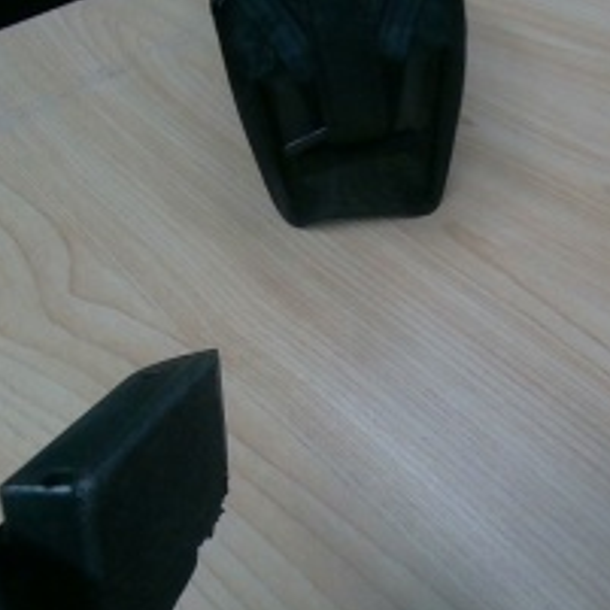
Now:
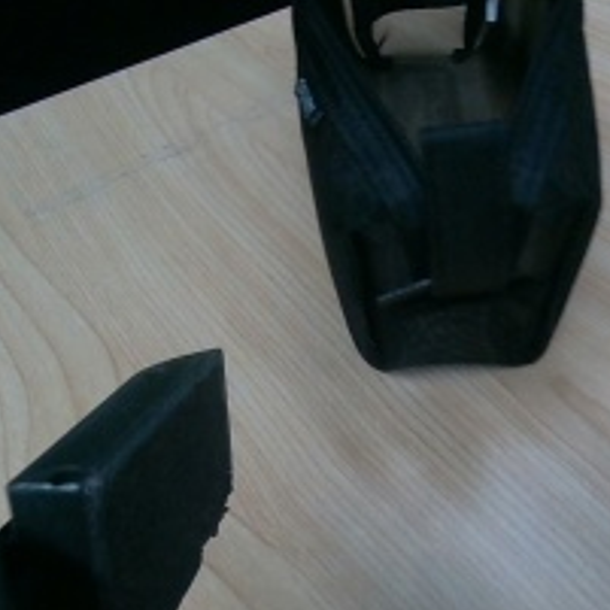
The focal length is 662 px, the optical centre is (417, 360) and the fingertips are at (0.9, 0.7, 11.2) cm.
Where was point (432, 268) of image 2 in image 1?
[325, 116]
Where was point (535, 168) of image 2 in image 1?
[404, 24]
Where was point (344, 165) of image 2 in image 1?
[246, 34]
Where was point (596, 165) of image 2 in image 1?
[456, 22]
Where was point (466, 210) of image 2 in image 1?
[346, 57]
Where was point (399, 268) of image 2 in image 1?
[299, 117]
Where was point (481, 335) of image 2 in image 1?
[380, 189]
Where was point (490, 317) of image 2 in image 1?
[386, 170]
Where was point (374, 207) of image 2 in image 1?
[273, 63]
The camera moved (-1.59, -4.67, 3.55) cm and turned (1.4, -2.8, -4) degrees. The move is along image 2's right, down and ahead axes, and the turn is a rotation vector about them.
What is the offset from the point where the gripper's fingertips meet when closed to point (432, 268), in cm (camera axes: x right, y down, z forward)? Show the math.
Match in image 1: (325, 116)
Lens distortion: small
With the camera's turn undone = (325, 116) rotated by (-1.4, 2.8, 4) degrees = (375, 131)
Shift in y = 131 - 268 = -137 px
Pixels from centre = 131 - 360 = -229 px
Depth = (focal length · move down - pixels from centre · move ahead) / shift = (662 · (-4.67) - (-229) · 3.55) / (-137) = (-3091.54 - (-812.95)) / (-137) = -2278.59 / (-137) = 16.6 cm
Right of the camera = (x - centre x) · depth / focal length = (432 - 417) · 16.6 / 662 = 0.4 cm
Down from the camera = (y - centre y) · depth / focal length = (268 - 360) · 16.6 / 662 = -2.3 cm
Offset = (right, down, depth) - fingertips = (0.4, -2.3, 16.6) - (0.9, 0.7, 11.2) = (-0.5, -3.0, 5.4) cm
Is that point where the fingertips would close? no
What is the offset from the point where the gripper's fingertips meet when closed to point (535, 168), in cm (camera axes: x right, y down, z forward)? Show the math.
Match in image 1: (404, 24)
Lens distortion: small
With the camera's turn undone = (404, 24) rotated by (-1.4, 2.8, 4) degrees = (459, 45)
Shift in y = 45 - 168 = -123 px
Pixels from centre = 45 - 360 = -315 px
Depth = (focal length · move down - pixels from centre · move ahead) / shift = (662 · (-4.67) - (-315) · 3.55) / (-123) = (-3091.54 - (-1118.25)) / (-123) = -1973.29 / (-123) = 16.0 cm
Right of the camera = (x - centre x) · depth / focal length = (535 - 417) · 16.0 / 662 = 2.9 cm
Down from the camera = (y - centre y) · depth / focal length = (168 - 360) · 16.0 / 662 = -4.6 cm
Offset = (right, down, depth) - fingertips = (2.9, -4.6, 16.0) - (0.9, 0.7, 11.2) = (2.0, -5.3, 4.8) cm
Is that point where the fingertips would close? no
